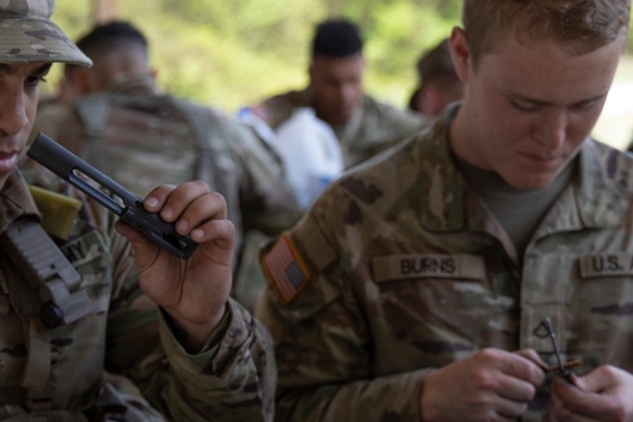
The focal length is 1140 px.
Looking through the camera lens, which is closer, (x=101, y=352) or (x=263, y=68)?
(x=101, y=352)

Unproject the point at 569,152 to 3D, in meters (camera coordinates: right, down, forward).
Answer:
(0.47, -0.11, 2.16)

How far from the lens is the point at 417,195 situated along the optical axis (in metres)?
2.34

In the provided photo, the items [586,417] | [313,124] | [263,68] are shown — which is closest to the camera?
[586,417]

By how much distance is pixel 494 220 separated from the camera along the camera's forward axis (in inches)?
90.7

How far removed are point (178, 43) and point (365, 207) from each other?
17405 mm

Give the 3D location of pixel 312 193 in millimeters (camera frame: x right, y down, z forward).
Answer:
(-22, -83, 5478)

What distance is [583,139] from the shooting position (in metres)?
2.14

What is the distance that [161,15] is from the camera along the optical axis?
19484 millimetres

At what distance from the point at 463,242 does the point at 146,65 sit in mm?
2827

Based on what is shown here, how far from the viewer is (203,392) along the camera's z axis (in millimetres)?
1945

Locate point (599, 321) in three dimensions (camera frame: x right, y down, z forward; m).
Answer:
(0.56, 0.22, 2.32)

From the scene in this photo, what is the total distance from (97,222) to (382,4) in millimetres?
16712

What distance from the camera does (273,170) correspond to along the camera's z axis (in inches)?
187

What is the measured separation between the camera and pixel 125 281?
2128 millimetres

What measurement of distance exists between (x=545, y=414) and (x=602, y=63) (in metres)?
0.68

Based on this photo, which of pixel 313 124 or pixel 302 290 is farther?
pixel 313 124

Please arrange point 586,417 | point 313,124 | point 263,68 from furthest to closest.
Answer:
point 263,68, point 313,124, point 586,417

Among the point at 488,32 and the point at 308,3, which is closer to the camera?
the point at 488,32

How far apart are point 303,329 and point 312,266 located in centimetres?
13

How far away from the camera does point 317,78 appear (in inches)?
257

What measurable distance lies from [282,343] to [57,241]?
0.53 meters

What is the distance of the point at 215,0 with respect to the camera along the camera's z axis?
1933 centimetres
